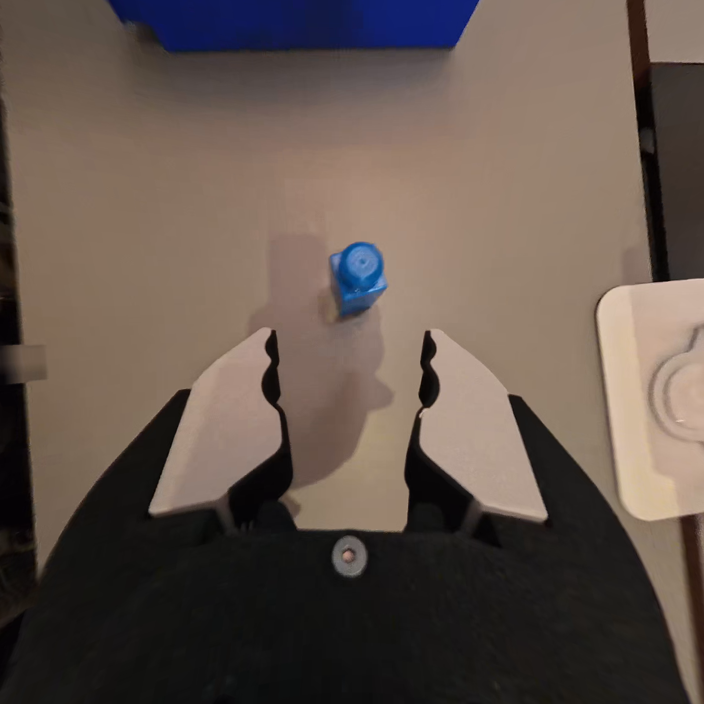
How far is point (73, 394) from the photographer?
24.8cm

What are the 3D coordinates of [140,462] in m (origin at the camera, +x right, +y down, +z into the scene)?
(-0.049, 0.025, 0.068)

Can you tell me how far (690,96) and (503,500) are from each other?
1.606 ft

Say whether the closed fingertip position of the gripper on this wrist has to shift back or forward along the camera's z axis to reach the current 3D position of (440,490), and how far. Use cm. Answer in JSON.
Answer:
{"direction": "back", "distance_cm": 7.6}

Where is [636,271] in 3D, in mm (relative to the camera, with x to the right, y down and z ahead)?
(282, -80, 293)

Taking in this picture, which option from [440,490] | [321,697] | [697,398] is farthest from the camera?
[697,398]

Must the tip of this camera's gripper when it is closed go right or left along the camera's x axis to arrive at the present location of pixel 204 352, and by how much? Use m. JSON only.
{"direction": "left", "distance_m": 0.129}

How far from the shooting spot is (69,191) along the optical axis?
0.821 feet

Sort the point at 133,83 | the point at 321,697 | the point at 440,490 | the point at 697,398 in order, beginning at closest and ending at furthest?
the point at 321,697 → the point at 440,490 → the point at 133,83 → the point at 697,398

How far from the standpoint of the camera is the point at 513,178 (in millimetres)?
284

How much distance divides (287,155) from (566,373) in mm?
331

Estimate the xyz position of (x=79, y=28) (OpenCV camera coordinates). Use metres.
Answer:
(-0.233, -0.277, 0.253)

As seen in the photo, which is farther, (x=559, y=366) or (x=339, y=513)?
(x=559, y=366)

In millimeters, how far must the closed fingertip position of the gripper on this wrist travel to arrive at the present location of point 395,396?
142

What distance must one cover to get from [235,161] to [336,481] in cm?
29.9

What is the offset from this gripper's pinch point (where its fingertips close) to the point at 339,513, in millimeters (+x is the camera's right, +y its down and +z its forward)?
(-11, 153, 119)

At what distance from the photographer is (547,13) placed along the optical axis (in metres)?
0.289

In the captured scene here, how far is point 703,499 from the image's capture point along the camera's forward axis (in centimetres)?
28.7

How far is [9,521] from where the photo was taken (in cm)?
28.7

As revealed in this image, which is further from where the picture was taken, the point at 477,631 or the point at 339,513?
the point at 339,513

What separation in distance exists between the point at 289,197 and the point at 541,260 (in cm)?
24.6

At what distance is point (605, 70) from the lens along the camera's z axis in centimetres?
29.4

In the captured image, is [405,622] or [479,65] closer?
[405,622]

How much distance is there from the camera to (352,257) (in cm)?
17.4

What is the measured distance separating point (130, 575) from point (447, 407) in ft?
0.251

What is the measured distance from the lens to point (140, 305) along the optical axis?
0.833ft

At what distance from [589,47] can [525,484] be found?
44.8 centimetres
